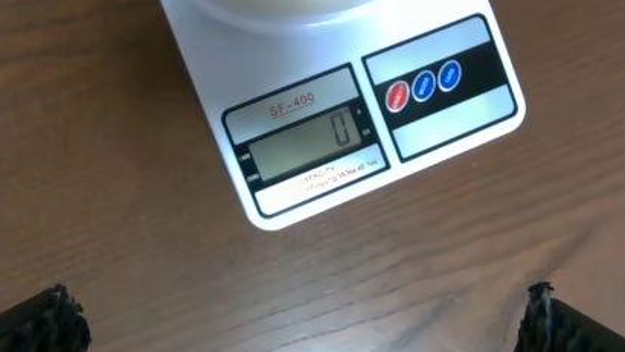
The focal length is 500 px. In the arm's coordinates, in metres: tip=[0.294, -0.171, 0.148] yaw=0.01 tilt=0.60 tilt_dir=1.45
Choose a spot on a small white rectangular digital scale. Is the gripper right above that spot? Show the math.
Small white rectangular digital scale: pixel (348, 101)
Where the gripper would land: (276, 258)
Gap right in the image ≈ 0.033 m
Gap up in the image ≈ 0.077 m
Image right, in the arm's axes = (cos(yaw), sin(yaw)) = (cos(0.01), sin(0.01)) = (1.000, 0.010)
Image up, in the arm's axes = (-sin(yaw), cos(yaw)) = (-0.010, 1.000)
Move = gap right × image right + gap up × image up = 0.033 × (1.000, 0.010) + 0.077 × (-0.010, 1.000) = (0.032, 0.077) m
Goal = tip + move = (0.294, -0.171) + (0.032, 0.077) = (0.326, -0.094) m
Length of the move = √(0.032² + 0.077²) = 0.083 m
Lined up (within 0.02 m)? 0.083 ≥ 0.02, so no
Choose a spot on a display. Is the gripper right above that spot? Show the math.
Display: pixel (323, 136)
Where the gripper would land: (276, 258)
Gap right in the image ≈ 0.021 m
Gap up in the image ≈ 0.060 m
Image right, in the arm's axes = (cos(yaw), sin(yaw)) = (cos(0.01), sin(0.01)) = (1.000, 0.010)
Image up, in the arm's axes = (-sin(yaw), cos(yaw)) = (-0.010, 1.000)
Move = gap right × image right + gap up × image up = 0.021 × (1.000, 0.010) + 0.060 × (-0.010, 1.000) = (0.020, 0.060) m
Goal = tip + move = (0.294, -0.171) + (0.020, 0.060) = (0.314, -0.111) m
Length of the move = √(0.020² + 0.060²) = 0.063 m
Lined up (within 0.02 m)? 0.063 ≥ 0.02, so no
